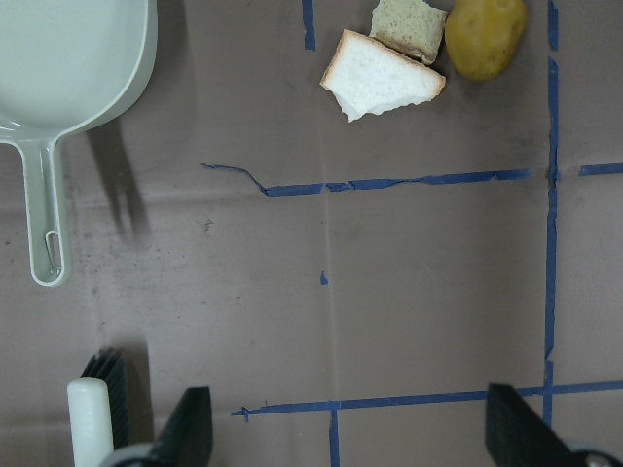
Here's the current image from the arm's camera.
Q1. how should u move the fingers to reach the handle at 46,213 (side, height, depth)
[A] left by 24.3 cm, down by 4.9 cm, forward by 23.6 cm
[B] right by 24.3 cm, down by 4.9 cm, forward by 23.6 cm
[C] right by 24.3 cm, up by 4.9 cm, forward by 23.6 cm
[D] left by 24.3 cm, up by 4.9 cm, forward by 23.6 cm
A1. D

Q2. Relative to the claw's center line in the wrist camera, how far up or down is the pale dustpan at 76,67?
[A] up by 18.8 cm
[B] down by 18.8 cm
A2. A

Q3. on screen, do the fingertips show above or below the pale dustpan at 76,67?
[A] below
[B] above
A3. A

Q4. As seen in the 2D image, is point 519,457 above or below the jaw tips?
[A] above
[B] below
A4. B

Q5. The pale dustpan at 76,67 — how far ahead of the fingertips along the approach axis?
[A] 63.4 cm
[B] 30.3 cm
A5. B

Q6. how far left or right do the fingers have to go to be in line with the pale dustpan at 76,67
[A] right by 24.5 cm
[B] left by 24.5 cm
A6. B

